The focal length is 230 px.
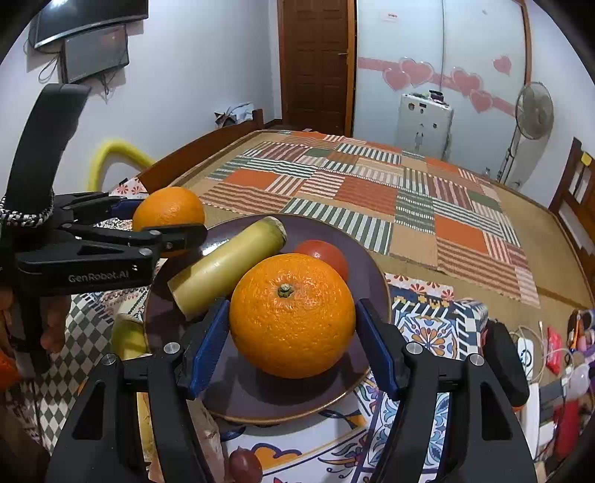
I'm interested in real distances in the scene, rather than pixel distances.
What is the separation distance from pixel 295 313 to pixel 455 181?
39.28 inches

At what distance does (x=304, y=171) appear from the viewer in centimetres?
77.2

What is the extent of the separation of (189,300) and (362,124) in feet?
6.51

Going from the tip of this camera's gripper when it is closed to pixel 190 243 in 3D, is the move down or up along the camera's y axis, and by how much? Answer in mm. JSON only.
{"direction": "up", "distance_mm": 39}

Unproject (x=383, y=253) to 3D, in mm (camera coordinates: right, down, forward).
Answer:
(207, 14, 482)

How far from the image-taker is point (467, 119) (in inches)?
46.91

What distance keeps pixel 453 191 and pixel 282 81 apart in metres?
2.33

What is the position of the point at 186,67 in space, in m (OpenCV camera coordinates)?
(-0.737, -1.273, 1.137)

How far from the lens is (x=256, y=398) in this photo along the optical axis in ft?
0.38

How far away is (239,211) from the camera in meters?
0.61

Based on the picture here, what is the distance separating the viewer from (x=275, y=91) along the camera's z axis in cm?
226.6

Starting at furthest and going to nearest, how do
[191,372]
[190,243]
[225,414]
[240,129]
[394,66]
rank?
1. [394,66]
2. [240,129]
3. [190,243]
4. [225,414]
5. [191,372]

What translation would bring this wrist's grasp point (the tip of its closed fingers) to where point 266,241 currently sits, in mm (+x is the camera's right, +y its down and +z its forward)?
(-22, -41, 62)

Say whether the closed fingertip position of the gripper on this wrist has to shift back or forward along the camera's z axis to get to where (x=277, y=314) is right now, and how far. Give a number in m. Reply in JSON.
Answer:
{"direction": "back", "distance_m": 0.036}

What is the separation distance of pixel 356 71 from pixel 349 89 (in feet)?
0.60

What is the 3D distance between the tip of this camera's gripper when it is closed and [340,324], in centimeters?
3.9

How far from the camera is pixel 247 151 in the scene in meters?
0.95

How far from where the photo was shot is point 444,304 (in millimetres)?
174

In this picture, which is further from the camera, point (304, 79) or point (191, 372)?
point (304, 79)

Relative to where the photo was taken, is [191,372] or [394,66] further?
[394,66]

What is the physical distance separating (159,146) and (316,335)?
5.233 feet

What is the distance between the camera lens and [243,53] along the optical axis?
5.139ft

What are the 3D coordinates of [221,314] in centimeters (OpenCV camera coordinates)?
(-3.2, 3.1, 9.9)

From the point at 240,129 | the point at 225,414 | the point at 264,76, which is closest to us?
the point at 225,414

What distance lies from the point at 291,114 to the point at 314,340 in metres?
2.83

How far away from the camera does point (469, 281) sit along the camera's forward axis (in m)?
0.41
